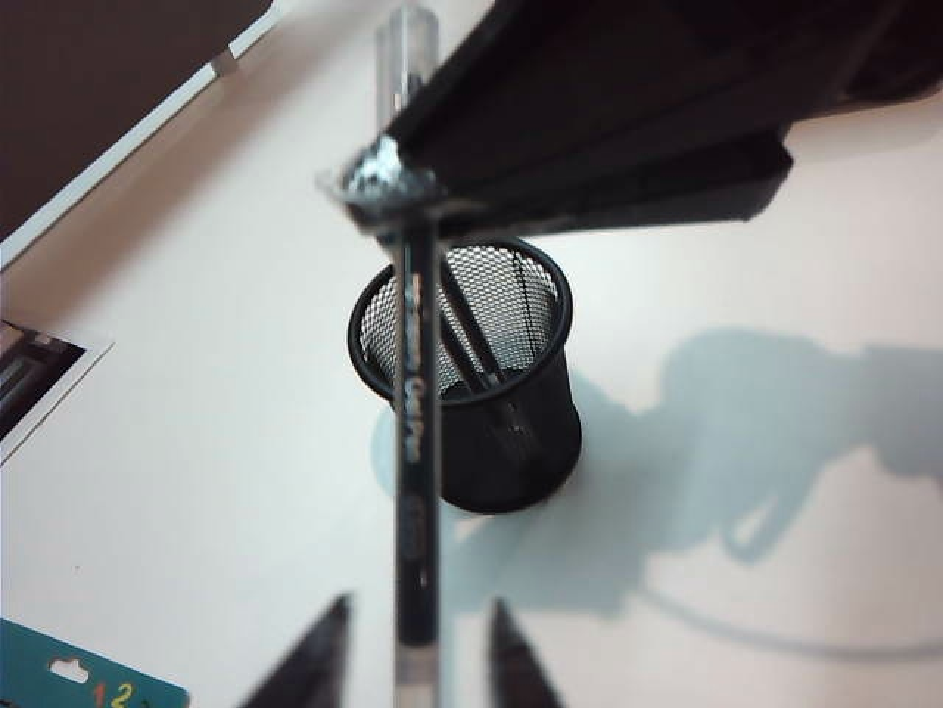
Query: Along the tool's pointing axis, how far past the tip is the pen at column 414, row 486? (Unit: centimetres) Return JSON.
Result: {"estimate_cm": 2.9}
